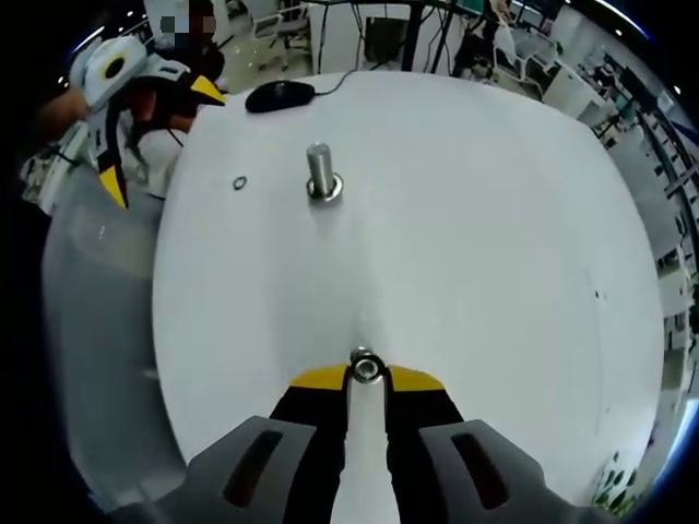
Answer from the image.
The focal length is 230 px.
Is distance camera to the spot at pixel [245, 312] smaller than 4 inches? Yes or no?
No.
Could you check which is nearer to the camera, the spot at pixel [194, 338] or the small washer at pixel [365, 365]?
The small washer at pixel [365, 365].
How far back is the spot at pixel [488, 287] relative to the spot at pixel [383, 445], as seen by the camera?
Roughly 1.8 inches.
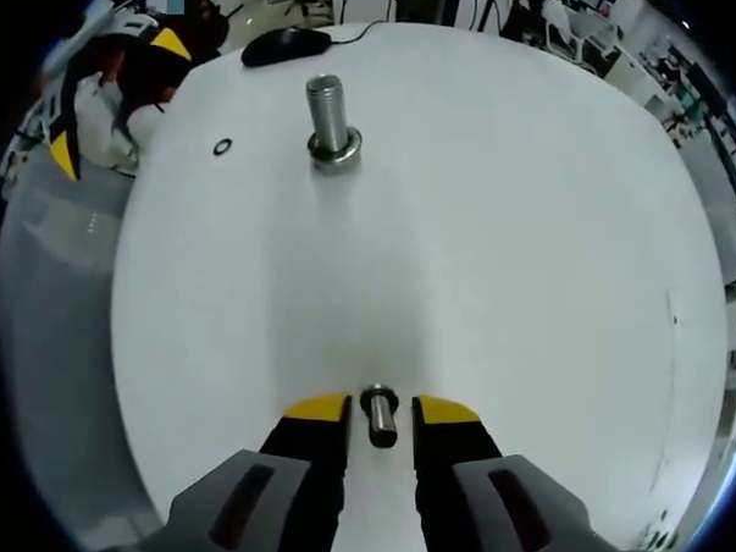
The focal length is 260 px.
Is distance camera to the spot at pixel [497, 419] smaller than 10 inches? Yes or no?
Yes.
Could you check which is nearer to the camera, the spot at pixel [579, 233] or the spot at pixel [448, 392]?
The spot at pixel [448, 392].
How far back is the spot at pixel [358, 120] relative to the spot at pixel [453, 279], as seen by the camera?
Roughly 1.3 inches.
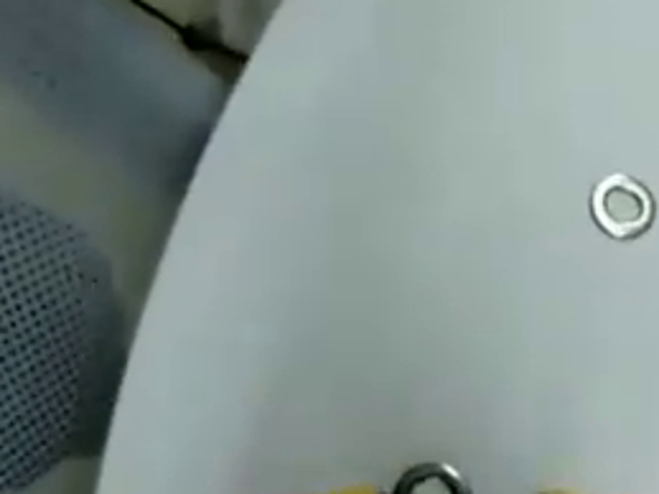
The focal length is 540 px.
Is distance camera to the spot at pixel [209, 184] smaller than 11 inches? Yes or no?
Yes.
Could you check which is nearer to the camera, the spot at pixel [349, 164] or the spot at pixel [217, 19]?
The spot at pixel [349, 164].
